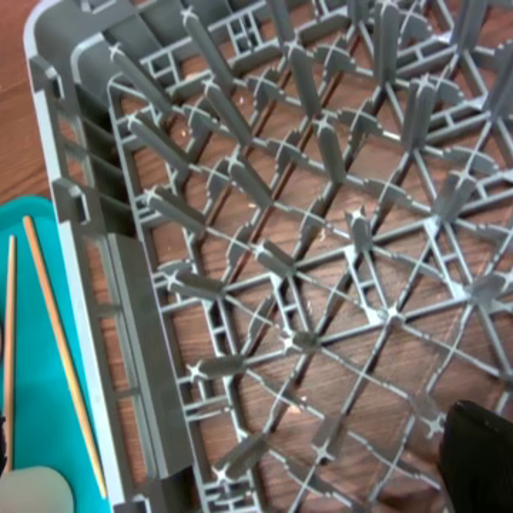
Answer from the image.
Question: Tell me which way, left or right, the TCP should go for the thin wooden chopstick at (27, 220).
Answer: left

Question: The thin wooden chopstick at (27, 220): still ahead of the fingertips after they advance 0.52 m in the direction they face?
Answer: no

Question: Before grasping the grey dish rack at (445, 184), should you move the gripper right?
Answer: yes

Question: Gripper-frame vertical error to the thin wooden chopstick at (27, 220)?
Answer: down: 0.070 m

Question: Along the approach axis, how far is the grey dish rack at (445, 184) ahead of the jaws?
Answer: 0.154 m

